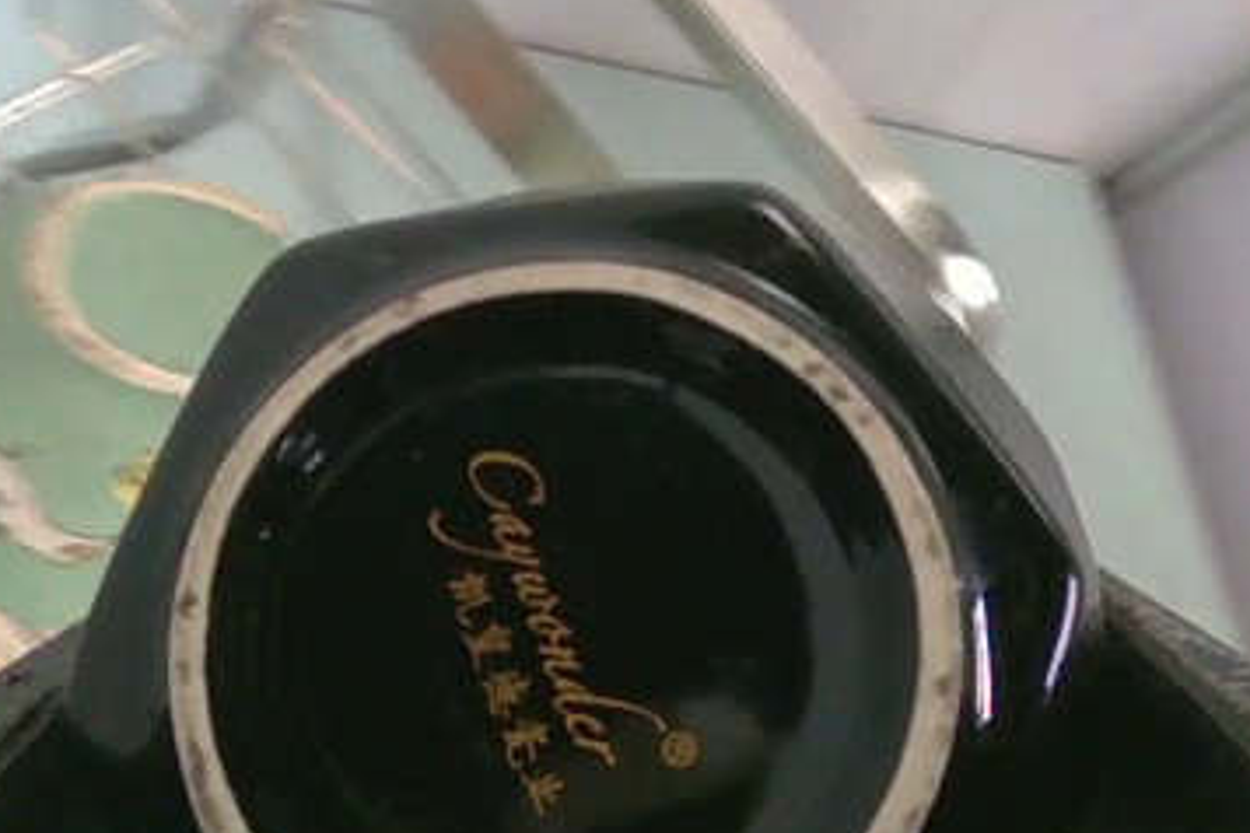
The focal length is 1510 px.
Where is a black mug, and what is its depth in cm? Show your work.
Location: (582, 712)
Endpoints: (99, 768), (1088, 699)
Apparent size = √((1088 - 99)² + (768 - 699)²) = 991 px
Physical size ≈ 6.5 cm
Depth = focal length × physical size / apparent size = 1510 × 6.5 / 991 = 9.9 cm
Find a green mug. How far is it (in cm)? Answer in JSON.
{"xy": [5, 372], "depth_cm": 24.4}
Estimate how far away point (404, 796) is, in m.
0.10
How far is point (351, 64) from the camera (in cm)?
80.9
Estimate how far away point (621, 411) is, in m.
0.10
